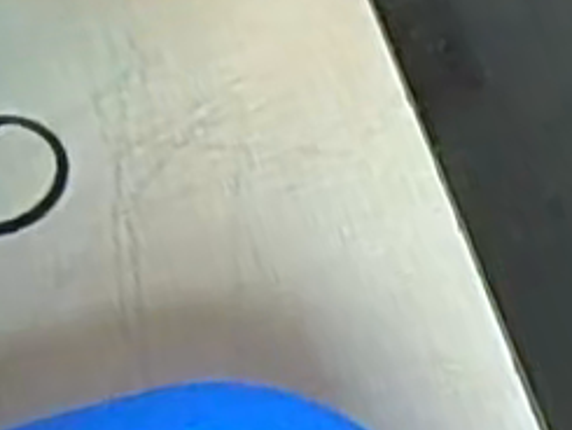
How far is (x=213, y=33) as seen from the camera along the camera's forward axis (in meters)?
0.370

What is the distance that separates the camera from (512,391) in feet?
1.001

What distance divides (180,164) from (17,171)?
0.131 ft

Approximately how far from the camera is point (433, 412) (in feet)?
1.000

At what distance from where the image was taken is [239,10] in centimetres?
37.5

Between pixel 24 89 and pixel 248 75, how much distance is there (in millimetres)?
57

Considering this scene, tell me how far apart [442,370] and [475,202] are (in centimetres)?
90.6

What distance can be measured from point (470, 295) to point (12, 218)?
11.0 cm

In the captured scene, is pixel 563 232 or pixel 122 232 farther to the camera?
pixel 563 232

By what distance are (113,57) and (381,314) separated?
0.329ft

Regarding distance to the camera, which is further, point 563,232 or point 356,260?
point 563,232

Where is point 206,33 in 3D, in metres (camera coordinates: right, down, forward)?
(-0.021, -0.047, 0.370)

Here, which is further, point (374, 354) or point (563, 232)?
point (563, 232)

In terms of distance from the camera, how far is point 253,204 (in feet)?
1.120

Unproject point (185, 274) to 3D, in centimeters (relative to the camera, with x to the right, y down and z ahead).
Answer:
(-2.3, 1.4, 33.0)

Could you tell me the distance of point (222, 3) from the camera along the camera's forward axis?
0.375 metres

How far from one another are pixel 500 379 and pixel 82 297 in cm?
9.6

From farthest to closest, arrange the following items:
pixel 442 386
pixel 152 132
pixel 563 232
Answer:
pixel 563 232 > pixel 152 132 > pixel 442 386

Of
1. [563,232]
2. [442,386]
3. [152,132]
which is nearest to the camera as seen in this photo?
[442,386]

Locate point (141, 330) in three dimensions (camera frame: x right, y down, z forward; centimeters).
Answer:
(-3.3, 2.6, 32.1)

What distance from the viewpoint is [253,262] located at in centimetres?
33.1

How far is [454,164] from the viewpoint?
1.201m

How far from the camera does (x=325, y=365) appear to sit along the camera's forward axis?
31.5 cm
